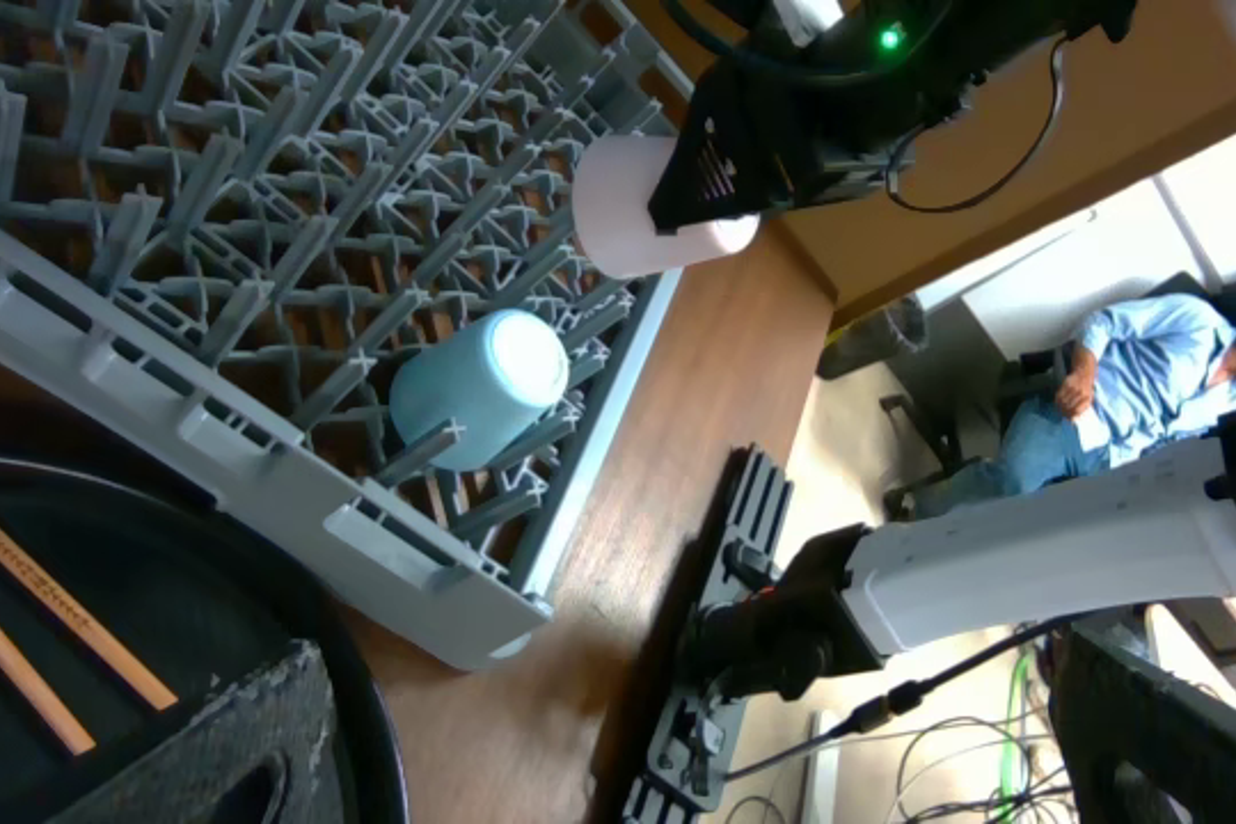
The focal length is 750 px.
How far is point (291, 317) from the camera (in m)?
0.419
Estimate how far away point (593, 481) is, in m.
0.507
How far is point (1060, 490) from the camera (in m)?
0.373
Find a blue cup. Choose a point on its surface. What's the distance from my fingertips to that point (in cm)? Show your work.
Where the fingertips would meet: pixel (690, 676), depth ~ 9.5 cm
Blue cup: pixel (484, 381), depth ~ 37.9 cm
Ahead = object depth - fingertip depth = 37.9 - 9.5 = 28.4 cm
Right of the fingertips ~ -10.8 cm
Down from the fingertips ~ -5.0 cm
Total distance = sqrt(ahead**2 + right**2 + down**2) = sqrt(28.4**2 + (-10.8)**2 + (-5.0)**2) = 30.8 cm
